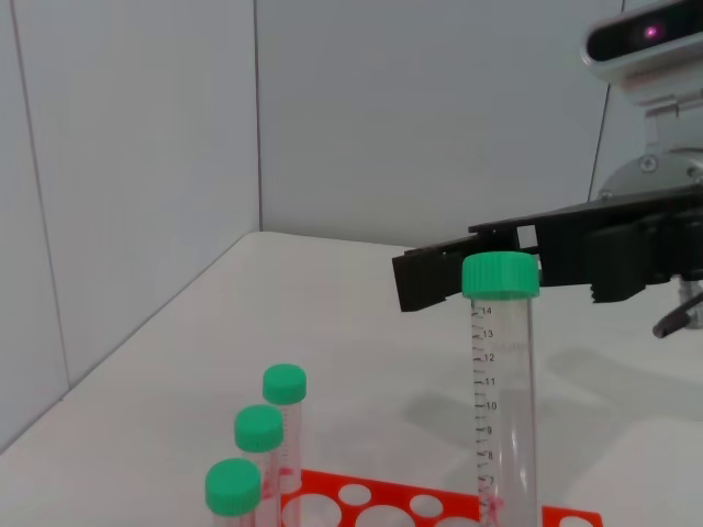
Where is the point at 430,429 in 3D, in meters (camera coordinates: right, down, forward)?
(0.060, 0.114, 0.469)

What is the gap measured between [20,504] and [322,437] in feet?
0.607

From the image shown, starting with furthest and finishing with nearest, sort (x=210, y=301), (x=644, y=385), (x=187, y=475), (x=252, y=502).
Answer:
(x=210, y=301)
(x=644, y=385)
(x=187, y=475)
(x=252, y=502)

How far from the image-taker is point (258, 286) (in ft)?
2.196

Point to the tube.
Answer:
(504,417)

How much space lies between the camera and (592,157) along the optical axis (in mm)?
699

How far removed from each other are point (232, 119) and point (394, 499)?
18.26 inches

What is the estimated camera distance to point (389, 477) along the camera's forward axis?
1.386 ft

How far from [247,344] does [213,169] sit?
200 millimetres

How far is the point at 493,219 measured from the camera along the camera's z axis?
74.9cm

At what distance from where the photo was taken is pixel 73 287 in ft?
1.566

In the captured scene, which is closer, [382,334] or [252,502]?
[252,502]

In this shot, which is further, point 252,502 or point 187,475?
point 187,475

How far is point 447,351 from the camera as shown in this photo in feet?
1.869

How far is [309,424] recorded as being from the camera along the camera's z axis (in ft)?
1.536

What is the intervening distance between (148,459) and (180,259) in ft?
0.798

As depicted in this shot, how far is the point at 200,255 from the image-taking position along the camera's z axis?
26.44 inches

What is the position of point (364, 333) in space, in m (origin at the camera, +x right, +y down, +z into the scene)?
(0.018, 0.059, 0.591)
